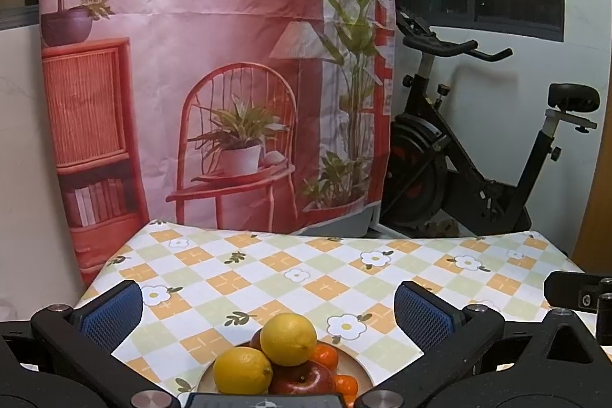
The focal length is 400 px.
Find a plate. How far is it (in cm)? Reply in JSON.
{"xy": [349, 366], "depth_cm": 42.5}
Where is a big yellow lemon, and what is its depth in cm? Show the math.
Pixel: (288, 338)
Edge pixels: (259, 339), (316, 339)
Apparent size = 316 - 259 = 57 px
Physical size ≈ 5.6 cm
Depth = focal length · physical size / apparent size = 400 · 5.6 / 57 = 39.3 cm
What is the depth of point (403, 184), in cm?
163.6
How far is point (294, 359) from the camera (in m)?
0.357
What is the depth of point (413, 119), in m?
1.533
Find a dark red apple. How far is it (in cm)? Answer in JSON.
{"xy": [308, 378], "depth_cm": 35.9}
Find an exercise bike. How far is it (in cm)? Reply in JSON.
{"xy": [431, 176], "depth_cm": 152.9}
